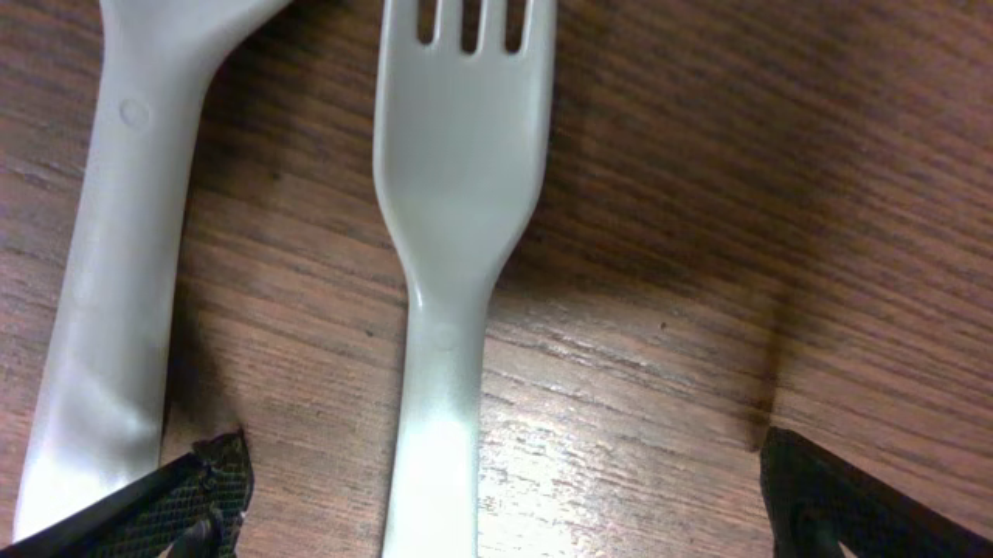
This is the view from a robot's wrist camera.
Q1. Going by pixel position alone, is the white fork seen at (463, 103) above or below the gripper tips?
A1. above

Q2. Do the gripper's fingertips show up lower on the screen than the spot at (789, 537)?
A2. no

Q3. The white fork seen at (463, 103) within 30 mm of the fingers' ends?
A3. no

